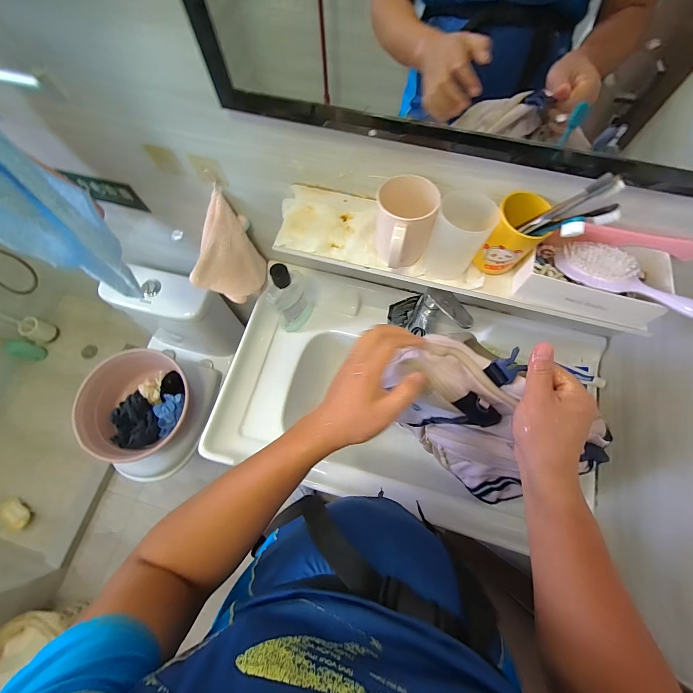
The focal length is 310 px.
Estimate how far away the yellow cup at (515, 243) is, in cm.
44.7
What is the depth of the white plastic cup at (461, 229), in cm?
45.8
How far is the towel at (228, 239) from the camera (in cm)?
66.2
